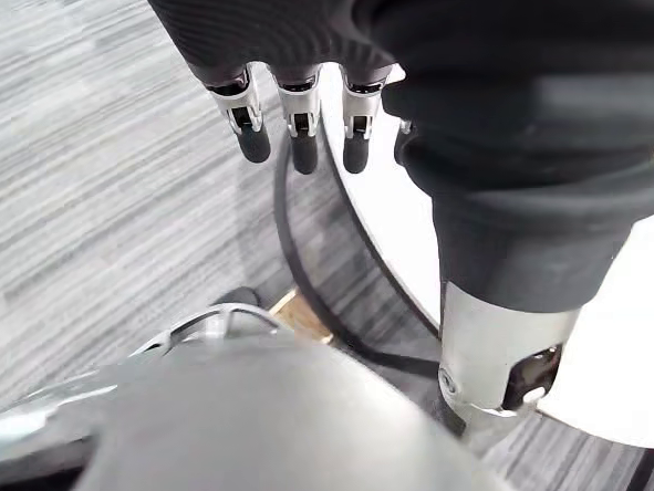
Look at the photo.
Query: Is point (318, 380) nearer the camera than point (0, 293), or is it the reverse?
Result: Point (318, 380).
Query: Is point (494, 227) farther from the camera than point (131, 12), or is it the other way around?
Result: Point (131, 12).
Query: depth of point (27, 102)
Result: Around 57 cm.
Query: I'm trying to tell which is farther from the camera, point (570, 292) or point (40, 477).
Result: Point (40, 477).
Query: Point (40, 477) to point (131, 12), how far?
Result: Around 76 cm.
